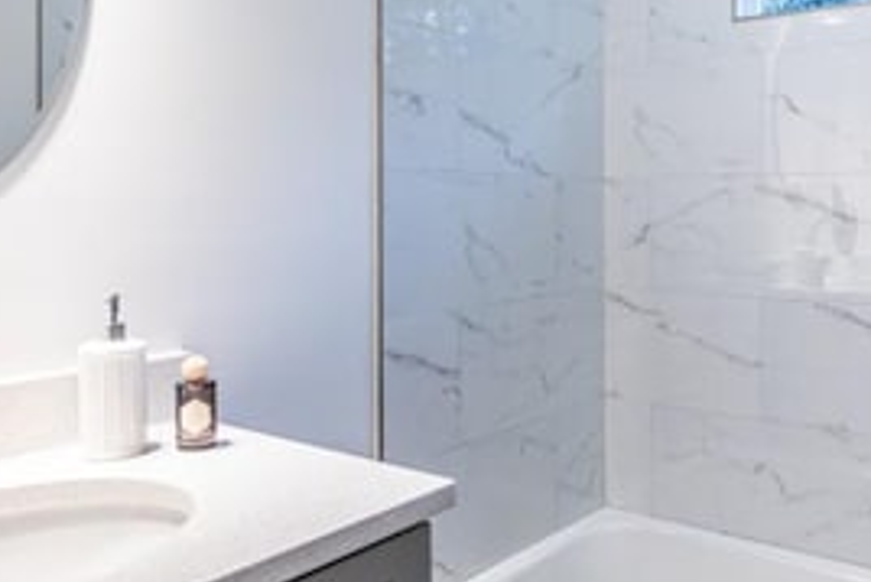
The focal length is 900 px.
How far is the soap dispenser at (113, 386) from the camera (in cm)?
130.1
